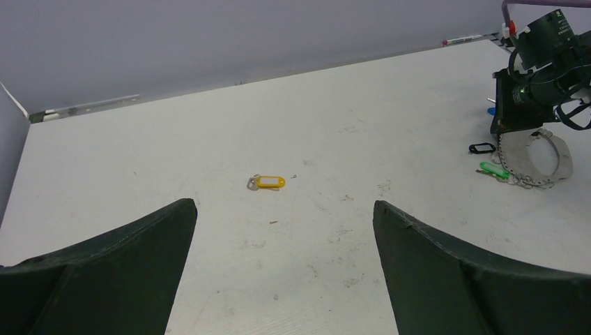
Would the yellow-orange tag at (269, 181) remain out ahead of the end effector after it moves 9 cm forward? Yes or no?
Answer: yes
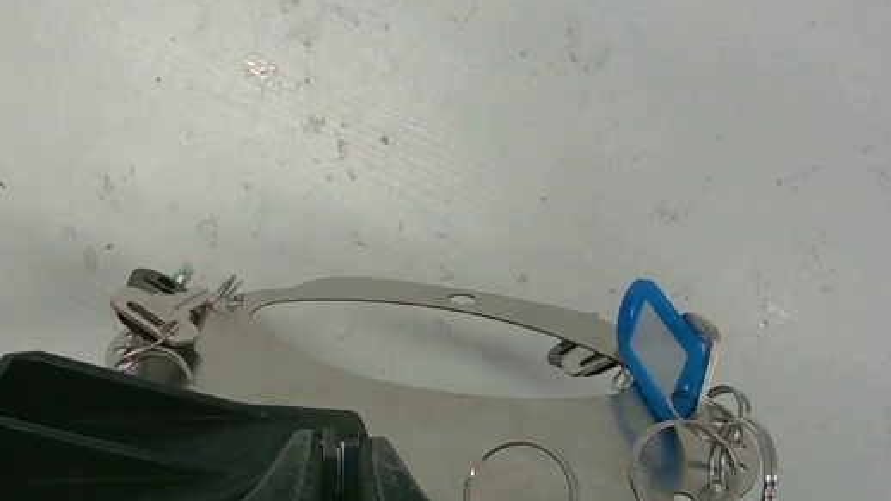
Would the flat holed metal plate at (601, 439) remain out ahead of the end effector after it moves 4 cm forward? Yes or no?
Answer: no
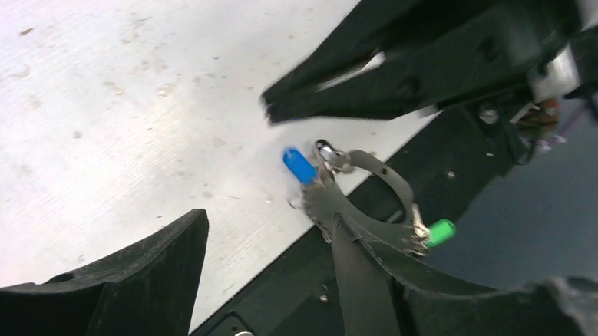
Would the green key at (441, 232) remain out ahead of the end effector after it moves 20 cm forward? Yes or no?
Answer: no
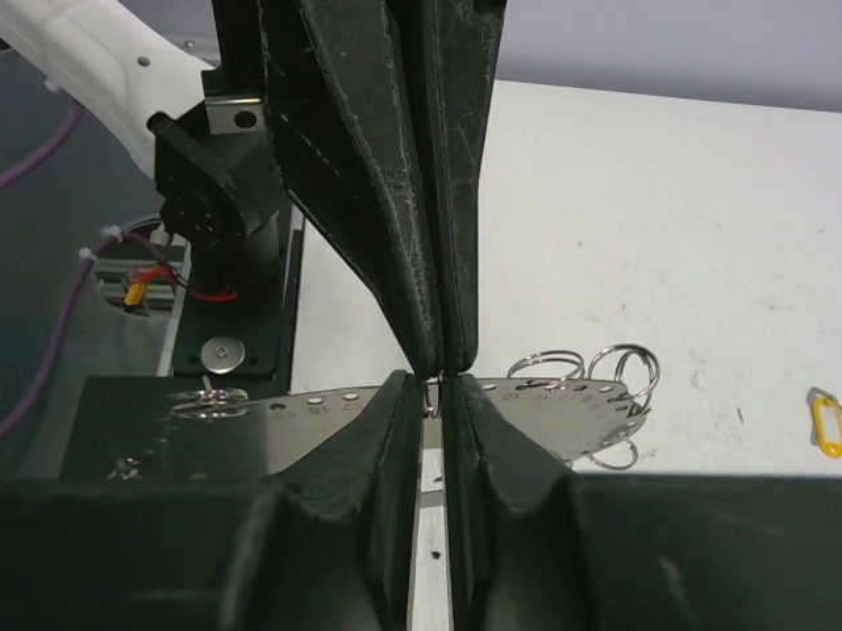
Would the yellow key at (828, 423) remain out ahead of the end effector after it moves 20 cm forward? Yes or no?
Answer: no
